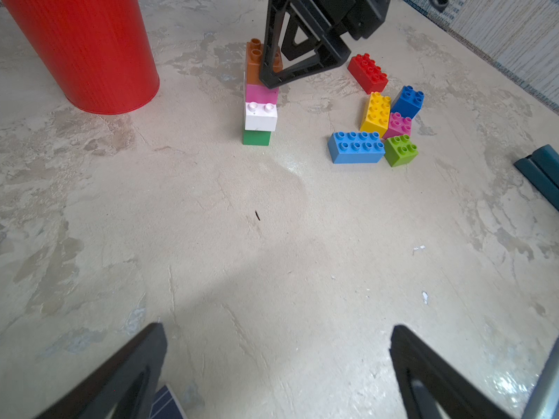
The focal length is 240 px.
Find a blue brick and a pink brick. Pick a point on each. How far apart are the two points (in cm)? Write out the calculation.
Blue brick: pixel (353, 147), depth ~ 28.8 cm
Pink brick: pixel (257, 93), depth ~ 24.8 cm
Offset in the image plane ~ 12.1 cm
Depth offset = 28.8 - 24.8 = 4.0 cm
Distance = sqrt(offset in the image plane**2 + depth offset**2) = sqrt(12.1**2 + 4.0**2) = 12.7 cm
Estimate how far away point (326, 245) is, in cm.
24.3
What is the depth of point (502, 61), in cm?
53.4
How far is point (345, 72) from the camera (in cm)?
39.3
